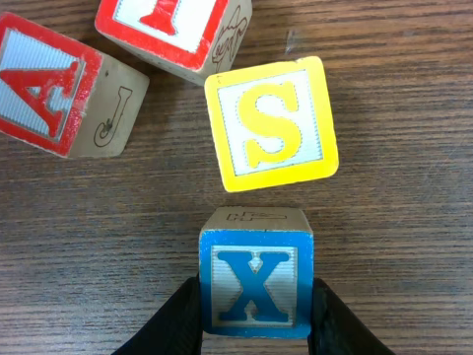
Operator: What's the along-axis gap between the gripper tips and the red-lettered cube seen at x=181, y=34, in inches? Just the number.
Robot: 0.5
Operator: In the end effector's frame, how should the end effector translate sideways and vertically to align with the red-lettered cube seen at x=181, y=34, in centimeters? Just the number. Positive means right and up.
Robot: (-1.8, 7.0)
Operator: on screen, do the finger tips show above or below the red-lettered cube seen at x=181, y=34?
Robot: below
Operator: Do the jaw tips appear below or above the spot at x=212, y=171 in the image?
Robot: below
